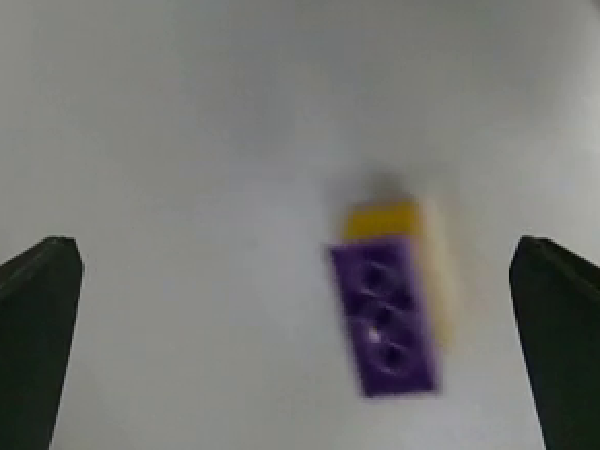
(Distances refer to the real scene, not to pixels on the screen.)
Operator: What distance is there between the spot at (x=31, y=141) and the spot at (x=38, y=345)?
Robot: about 0.261 m
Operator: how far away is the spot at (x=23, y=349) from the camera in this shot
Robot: about 0.122 m
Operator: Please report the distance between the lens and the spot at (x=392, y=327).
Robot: about 0.309 m
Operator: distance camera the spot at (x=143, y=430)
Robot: about 0.405 m
